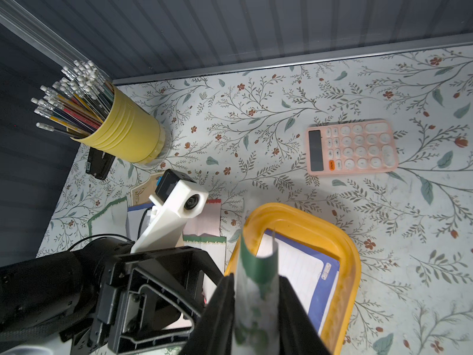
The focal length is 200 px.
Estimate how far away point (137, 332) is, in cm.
16.0
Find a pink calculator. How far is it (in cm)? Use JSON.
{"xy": [346, 148], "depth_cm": 34.0}
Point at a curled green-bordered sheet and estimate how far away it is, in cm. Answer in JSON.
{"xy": [256, 327], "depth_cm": 7.1}
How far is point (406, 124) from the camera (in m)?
0.337
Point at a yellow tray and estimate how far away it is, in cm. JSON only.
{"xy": [297, 224], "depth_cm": 33.5}
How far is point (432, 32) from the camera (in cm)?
38.2
